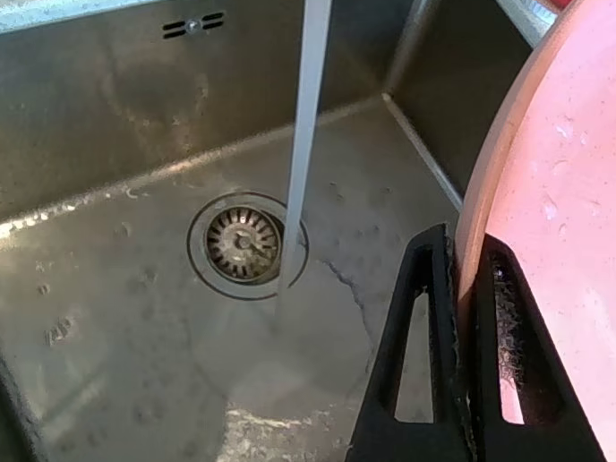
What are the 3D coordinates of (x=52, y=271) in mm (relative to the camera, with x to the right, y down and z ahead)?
(-215, 36, 528)

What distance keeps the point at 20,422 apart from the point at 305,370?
223mm

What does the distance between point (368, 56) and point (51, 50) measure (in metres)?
0.29

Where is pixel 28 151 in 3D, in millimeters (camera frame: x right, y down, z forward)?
(-217, -61, 498)

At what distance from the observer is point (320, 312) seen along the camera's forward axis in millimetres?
549

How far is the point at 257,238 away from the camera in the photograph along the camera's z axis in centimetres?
57.3

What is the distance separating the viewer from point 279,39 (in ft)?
1.73

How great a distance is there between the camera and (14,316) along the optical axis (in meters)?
0.51

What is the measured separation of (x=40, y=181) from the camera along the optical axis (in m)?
0.53

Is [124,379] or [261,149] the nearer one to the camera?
[124,379]

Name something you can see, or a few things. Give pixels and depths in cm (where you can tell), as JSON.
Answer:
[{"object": "steel basin", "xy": [89, 167], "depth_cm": 54.3}, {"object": "thin stream", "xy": [305, 105]}, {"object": "strainer drain", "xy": [243, 243], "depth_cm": 56.8}]

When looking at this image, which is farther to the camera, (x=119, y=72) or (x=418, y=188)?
(x=418, y=188)

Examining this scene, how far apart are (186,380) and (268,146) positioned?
0.26 meters

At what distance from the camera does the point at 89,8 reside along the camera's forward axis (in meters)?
0.43

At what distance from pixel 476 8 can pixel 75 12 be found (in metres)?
0.32

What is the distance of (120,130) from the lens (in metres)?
0.52

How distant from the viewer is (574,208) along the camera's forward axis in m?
0.16

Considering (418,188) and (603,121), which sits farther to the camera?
(418,188)
